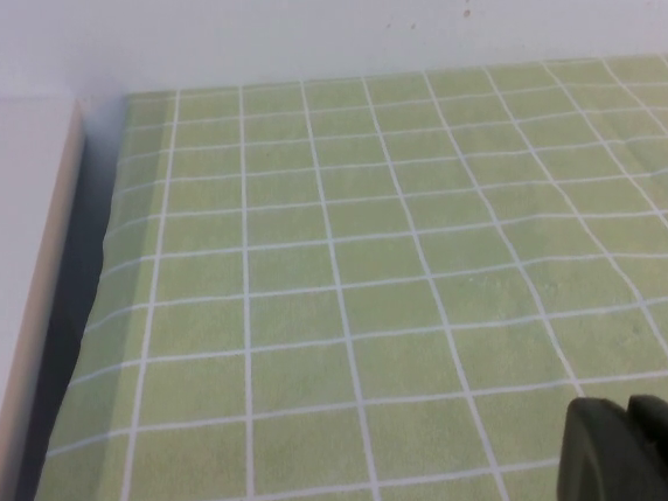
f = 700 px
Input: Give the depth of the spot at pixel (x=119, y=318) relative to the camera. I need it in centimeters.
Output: 39.0 centimeters.
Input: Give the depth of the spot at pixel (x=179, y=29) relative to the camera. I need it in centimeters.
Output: 58.8 centimeters.
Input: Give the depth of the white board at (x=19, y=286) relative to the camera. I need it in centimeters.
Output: 41.5 centimeters.
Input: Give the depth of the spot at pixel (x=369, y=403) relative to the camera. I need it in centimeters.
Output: 33.5 centimeters.
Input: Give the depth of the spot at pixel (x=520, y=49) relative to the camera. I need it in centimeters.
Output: 63.0 centimeters.
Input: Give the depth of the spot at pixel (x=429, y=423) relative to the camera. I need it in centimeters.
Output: 32.4 centimeters.
